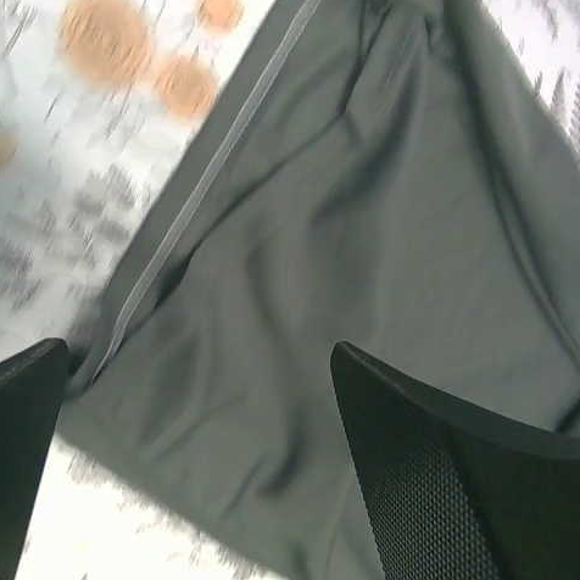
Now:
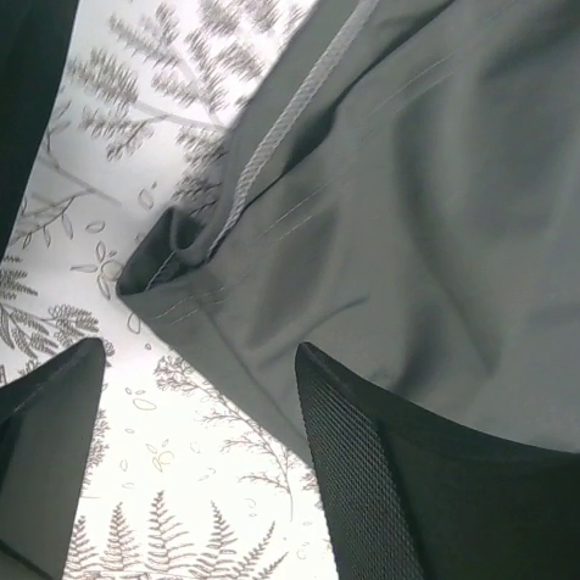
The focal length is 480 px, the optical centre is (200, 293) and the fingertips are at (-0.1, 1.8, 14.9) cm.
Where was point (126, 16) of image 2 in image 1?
[19, 210]
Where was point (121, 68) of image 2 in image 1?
[18, 246]
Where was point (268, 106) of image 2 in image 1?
[136, 261]
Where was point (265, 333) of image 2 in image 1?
[151, 436]
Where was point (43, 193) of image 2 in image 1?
out of view
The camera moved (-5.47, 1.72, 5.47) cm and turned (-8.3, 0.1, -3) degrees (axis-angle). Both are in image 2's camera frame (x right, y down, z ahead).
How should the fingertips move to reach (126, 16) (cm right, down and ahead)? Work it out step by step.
Same point in image 1: (19, 210)
Lens distortion: small
With the camera's turn undone = (19, 210) rotated by (8.3, -0.1, 3) degrees = (18, 126)
Disparity in y = 126 − 16 = 110 px
Pixels from centre = 126 − 293 = -167 px
Depth = (focal length × move down − pixels from centre × move ahead) / disparity = (480 × 1.72 − (-167) × 5.47) / 110 = (825.6 − (-913.49)) / 110 = 1739.09 / 110 = 15.8 cm
Right of the camera = (x − centre x) × depth / focal length = (126 − 200) × 15.8 / 480 = -2.4 cm
Down from the camera = (y − centre y) × depth / focal length = (16 − 293) × 15.8 / 480 = -9.1 cm
From the fingertips = (right, down, depth) − fingertips = (-2.4, -9.1, 15.8) − (-0.1, 1.8, 14.9) = (-2.3, -10.9, 0.9) cm
Would closing now pinch that exact spot? no
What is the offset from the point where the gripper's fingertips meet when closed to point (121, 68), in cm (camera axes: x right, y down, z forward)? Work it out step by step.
Same point in image 1: (18, 246)
Lens distortion: small
With the camera's turn undone = (18, 246) rotated by (8.3, -0.1, 3) degrees = (17, 164)
Disparity in x = 17 − 121 = -104 px
Pixels from centre = 17 − 200 = -183 px
Depth = (focal length × move right − pixels from centre × move ahead) / disparity = (480 × (-5.47) − (-183) × 5.47) / (-104) = (-2625.6 − (-1001.01)) / (-104) = -1624.59 / (-104) = 15.6 cm
Right of the camera = (x − centre x) × depth / focal length = (121 − 200) × 15.6 / 480 = -2.6 cm
Down from the camera = (y − centre y) × depth / focal length = (68 − 293) × 15.6 / 480 = -7.3 cm
From the fingertips = (right, down, depth) − fingertips = (-2.6, -7.3, 15.6) − (-0.1, 1.8, 14.9) = (-2.5, -9.1, 0.7) cm
Would closing now pinch that exact spot? no
